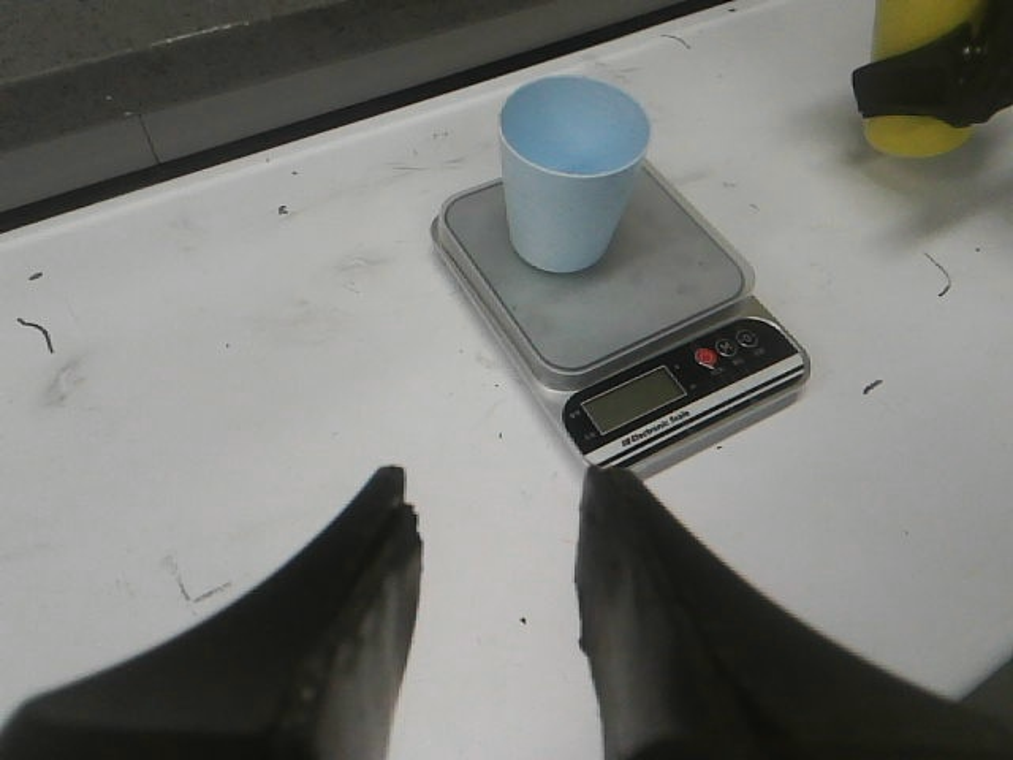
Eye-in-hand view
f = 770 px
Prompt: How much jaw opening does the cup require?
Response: 7 cm

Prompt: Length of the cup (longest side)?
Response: 10 cm

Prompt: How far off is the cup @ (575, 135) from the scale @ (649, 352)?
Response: 12 cm

